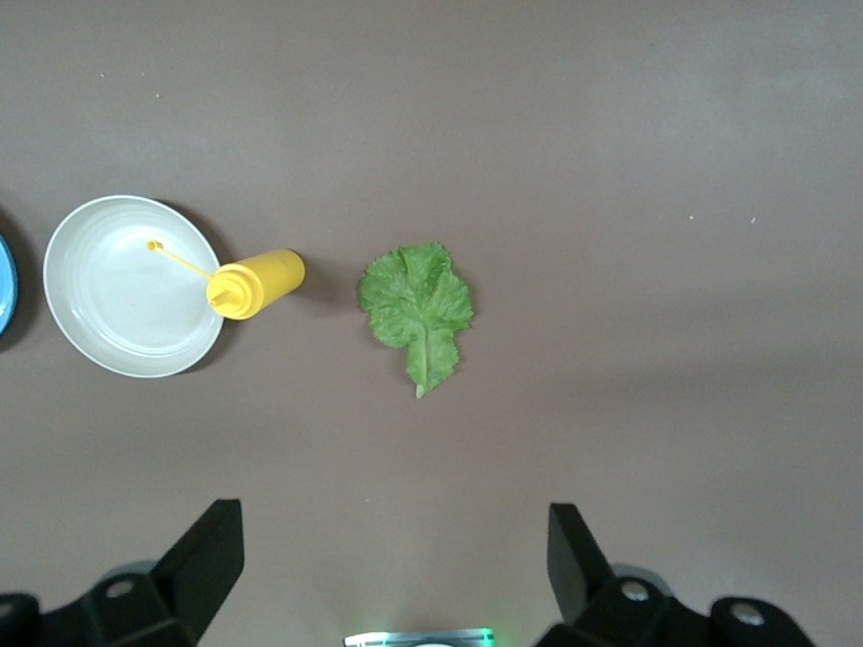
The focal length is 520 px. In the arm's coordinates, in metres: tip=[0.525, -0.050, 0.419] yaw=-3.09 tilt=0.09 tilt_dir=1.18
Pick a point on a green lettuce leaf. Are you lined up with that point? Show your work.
Green lettuce leaf: at (414, 299)
Spot straight below the gripper: (435, 306)
Error right in the picture ≈ -0.023 m
Error up in the picture ≈ 0.007 m
Picture right, in the arm's axes = (cos(yaw), sin(yaw)) = (cos(-3.09), sin(-3.09)) = (-0.999, -0.052)
Picture up, in the arm's axes = (-sin(yaw), cos(yaw)) = (0.052, -0.999)
Move = error right · picture right + error up · picture up = -0.023 · (-0.999, -0.052) + 0.007 · (0.052, -0.999) = (0.023, -0.006) m
Goal = tip + move = (0.525, -0.050) + (0.023, -0.006) = (0.548, -0.056) m
Length of the move = √(0.023² + (-0.006)²) = 0.024 m
Lined up (within 0.02 m)? 0.024 ≥ 0.02, so no
